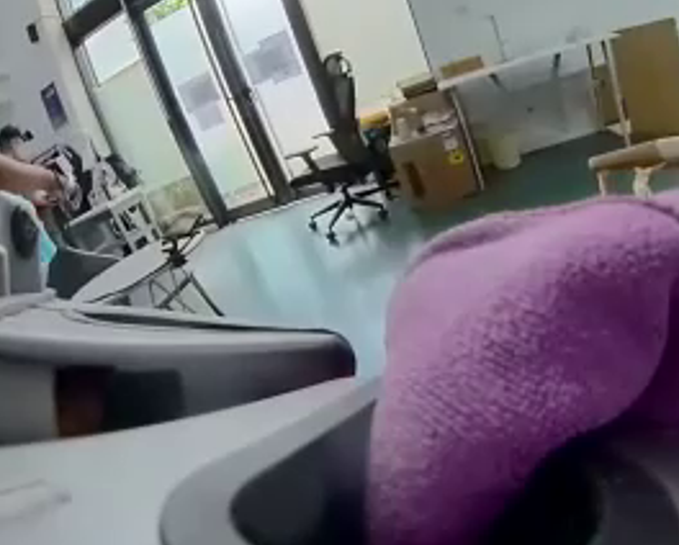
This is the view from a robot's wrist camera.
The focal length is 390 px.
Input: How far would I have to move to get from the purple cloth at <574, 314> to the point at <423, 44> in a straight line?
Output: Close to 302.3 cm.
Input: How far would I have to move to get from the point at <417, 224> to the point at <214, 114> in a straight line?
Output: Close to 243.0 cm.
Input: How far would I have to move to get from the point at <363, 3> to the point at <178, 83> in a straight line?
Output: Close to 197.3 cm.
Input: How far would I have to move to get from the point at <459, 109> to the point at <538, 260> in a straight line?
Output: Close to 249.2 cm.
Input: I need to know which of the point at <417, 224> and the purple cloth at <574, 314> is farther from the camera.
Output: The point at <417, 224> is the farther one.
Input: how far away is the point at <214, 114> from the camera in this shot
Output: 356.7 cm or so.
